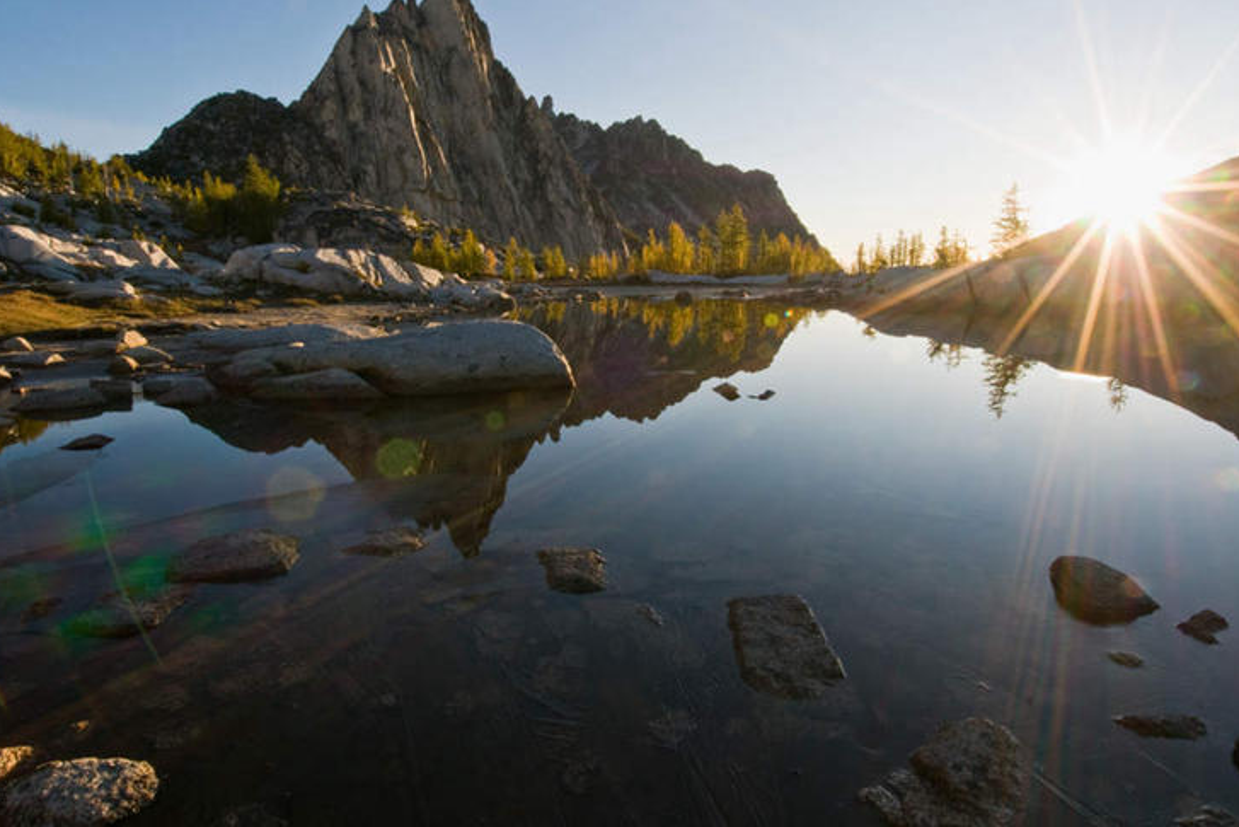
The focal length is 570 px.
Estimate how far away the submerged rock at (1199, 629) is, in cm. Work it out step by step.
Opposite edges: (1181, 621), (1218, 642)
True size ≈ 30.8 cm
Size in pixels = √((1218 - 1181)² + (642 - 621)²) = 43 px
Depth = focal length × true size / size in pixels = 570 × 30.8 / 43 = 408.3 cm
